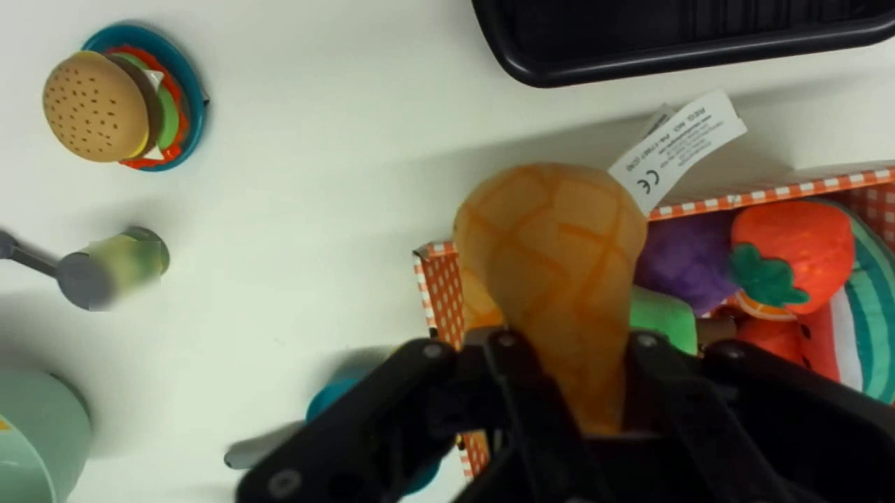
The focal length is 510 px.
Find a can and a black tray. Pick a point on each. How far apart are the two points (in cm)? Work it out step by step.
Can: pixel (122, 263), depth ≈ 37.7 cm
Black tray: pixel (563, 42), depth ≈ 32.8 cm
Difference in the image plane ≈ 34.4 cm
Depth difference = 37.7 − 32.8 = 4.9 cm
Distance = √(difference in the image plane² + depth difference²) = √(34.4² + 4.9²) = 34.7 cm
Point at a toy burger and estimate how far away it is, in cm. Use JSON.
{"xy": [122, 91], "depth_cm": 31.8}
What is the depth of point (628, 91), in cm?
33.9
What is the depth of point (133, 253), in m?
0.389
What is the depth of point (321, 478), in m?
0.084
